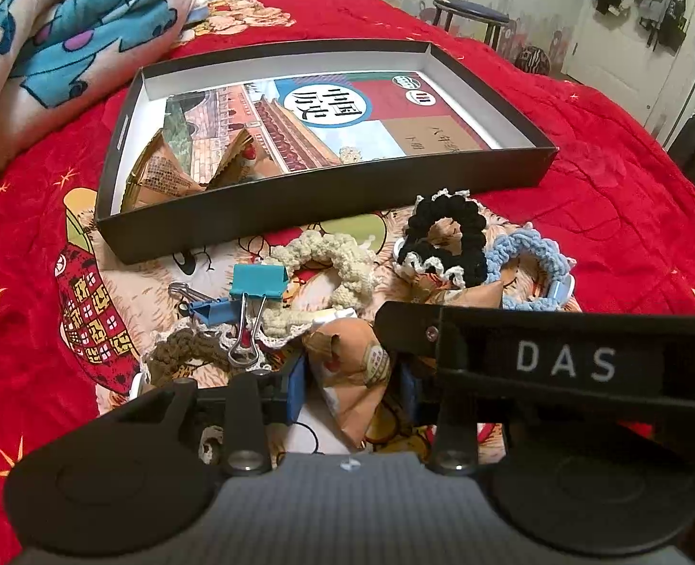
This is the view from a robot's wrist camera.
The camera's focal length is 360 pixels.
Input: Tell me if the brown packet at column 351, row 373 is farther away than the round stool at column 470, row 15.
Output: No.
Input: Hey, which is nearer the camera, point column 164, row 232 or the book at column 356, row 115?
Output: Point column 164, row 232.
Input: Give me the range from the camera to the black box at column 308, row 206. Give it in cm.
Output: 19.9 centimeters.
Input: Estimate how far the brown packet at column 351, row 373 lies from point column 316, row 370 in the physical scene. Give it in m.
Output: 0.014 meters.
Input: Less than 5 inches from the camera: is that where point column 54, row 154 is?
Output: No.
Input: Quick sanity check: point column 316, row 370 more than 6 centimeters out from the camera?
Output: Yes.
